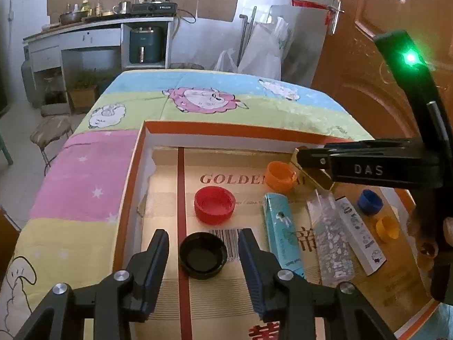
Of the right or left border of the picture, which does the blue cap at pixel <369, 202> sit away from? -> Left.
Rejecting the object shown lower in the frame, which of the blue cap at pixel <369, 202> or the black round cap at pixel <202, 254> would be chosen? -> The blue cap.
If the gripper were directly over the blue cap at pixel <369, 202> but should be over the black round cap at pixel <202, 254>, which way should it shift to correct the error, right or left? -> Left.
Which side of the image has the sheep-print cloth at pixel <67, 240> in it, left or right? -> Left.
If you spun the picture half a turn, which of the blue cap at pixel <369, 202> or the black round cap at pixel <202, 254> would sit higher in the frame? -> The black round cap.
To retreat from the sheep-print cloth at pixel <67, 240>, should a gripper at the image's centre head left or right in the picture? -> Right.
